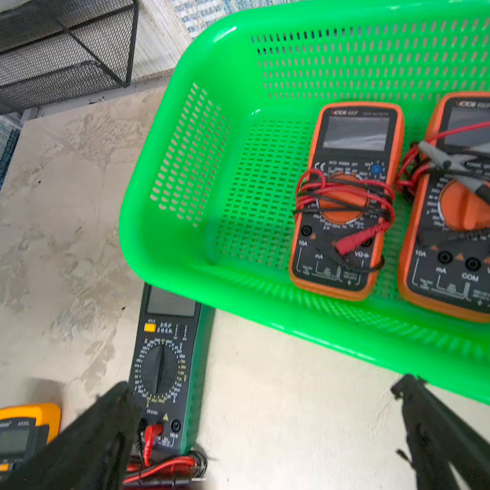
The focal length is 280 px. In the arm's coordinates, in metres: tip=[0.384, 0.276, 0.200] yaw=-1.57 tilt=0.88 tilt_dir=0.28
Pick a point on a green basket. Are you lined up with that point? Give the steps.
Green basket: at (388, 339)
Where the gripper would land, going straight down: (328, 373)
Offset right in the picture ≈ 0.048 m
Offset up in the picture ≈ 0.023 m
Picture right, in the arm's axes = (cos(yaw), sin(yaw)) = (cos(-1.57), sin(-1.57)) = (0.001, -1.000)
Picture up, in the arm's axes = (-sin(yaw), cos(yaw)) = (1.000, 0.001)
Move = offset right * picture right + offset up * picture up = 0.048 * (0.001, -1.000) + 0.023 * (1.000, 0.001) = (0.023, -0.048) m
New position = tip + move = (0.384, 0.276) + (0.023, -0.048) = (0.407, 0.228) m
Distance to move = sqrt(0.023^2 + (-0.048)^2) = 0.053 m
Lined up (within 0.02 m)? 0.053 >= 0.02, so no
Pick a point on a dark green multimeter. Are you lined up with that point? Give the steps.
Dark green multimeter: at (165, 364)
Where the gripper would land, going straight down: (328, 373)
Offset right in the picture ≈ -0.163 m
Offset up in the picture ≈ 0.005 m
Picture right, in the arm's axes = (cos(yaw), sin(yaw)) = (cos(-1.57), sin(-1.57)) = (0.001, -1.000)
Picture up, in the arm's axes = (-sin(yaw), cos(yaw)) = (1.000, 0.001)
Move = offset right * picture right + offset up * picture up = -0.163 * (0.001, -1.000) + 0.005 * (1.000, 0.001) = (0.005, 0.163) m
New position = tip + move = (0.384, 0.276) + (0.005, 0.163) = (0.389, 0.439) m
Distance to move = sqrt(0.005^2 + 0.163^2) = 0.163 m
Lined up (within 0.02 m)? 0.163 >= 0.02, so no
